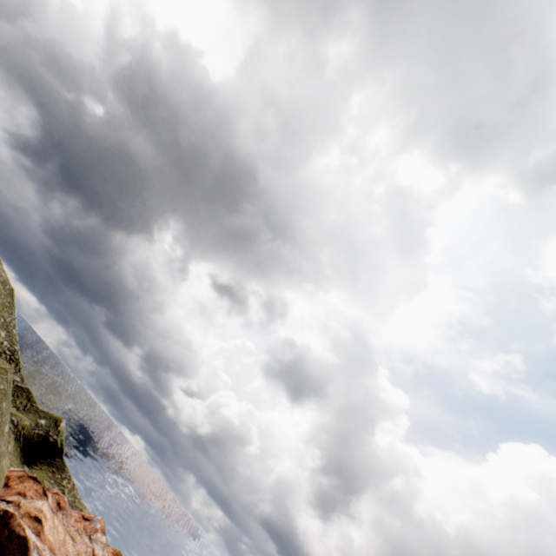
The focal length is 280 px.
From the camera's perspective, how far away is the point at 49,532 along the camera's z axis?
21547mm

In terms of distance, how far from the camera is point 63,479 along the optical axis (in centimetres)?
3444

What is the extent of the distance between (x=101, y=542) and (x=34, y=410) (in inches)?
843

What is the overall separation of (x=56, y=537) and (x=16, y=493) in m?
4.88

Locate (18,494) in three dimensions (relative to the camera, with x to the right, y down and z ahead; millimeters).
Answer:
(-20638, 17251, 22125)

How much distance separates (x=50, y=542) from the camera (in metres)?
21.1

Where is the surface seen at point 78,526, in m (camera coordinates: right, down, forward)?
(-19.31, 24.10, 26.92)

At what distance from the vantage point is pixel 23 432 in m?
33.3

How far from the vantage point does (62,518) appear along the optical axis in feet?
82.1

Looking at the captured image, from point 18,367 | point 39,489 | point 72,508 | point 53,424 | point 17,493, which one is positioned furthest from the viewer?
point 18,367

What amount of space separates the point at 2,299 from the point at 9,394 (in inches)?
1407

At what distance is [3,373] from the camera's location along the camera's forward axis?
23.2 metres

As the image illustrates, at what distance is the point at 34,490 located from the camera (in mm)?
23656

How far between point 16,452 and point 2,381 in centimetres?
1549

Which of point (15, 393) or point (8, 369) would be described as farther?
point (15, 393)

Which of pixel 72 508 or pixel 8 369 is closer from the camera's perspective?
pixel 8 369

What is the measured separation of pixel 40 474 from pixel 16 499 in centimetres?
1553

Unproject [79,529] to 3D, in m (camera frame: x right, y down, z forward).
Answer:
(-19.10, 24.20, 26.75)

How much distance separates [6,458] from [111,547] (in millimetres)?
17743

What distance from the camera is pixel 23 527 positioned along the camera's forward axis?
62.5 feet

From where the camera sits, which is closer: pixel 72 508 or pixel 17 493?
pixel 17 493

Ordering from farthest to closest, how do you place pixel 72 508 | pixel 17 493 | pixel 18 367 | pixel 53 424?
1. pixel 18 367
2. pixel 53 424
3. pixel 72 508
4. pixel 17 493

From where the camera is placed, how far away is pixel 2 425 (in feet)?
72.7
